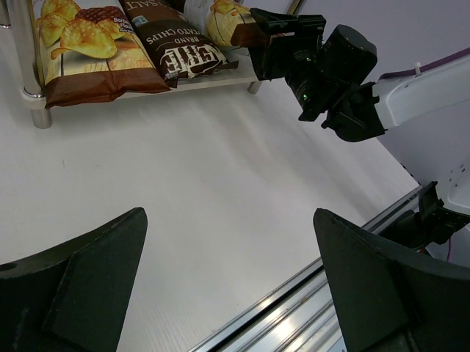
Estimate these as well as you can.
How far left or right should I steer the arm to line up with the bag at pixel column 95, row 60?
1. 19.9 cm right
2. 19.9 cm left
2
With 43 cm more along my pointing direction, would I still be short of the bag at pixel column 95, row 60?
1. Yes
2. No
2
